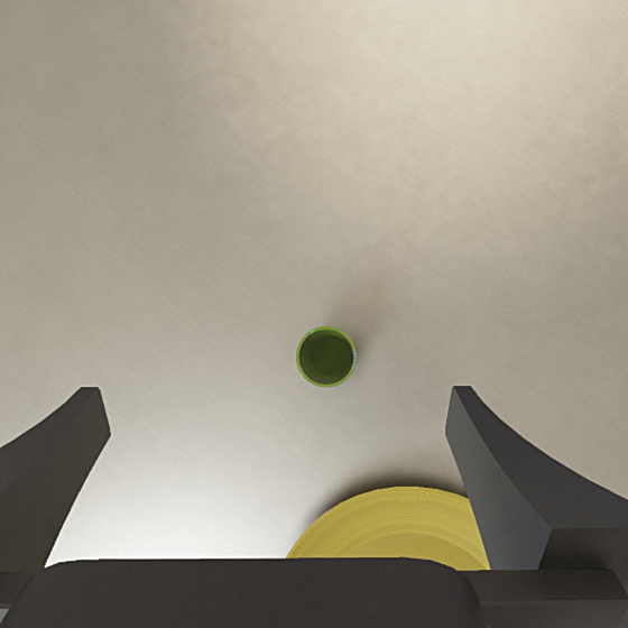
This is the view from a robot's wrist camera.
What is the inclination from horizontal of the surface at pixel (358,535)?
19°
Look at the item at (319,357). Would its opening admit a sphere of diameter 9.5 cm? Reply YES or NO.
NO
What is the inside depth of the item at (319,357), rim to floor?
4.2 cm
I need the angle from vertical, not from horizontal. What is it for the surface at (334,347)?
90°
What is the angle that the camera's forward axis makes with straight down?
9°
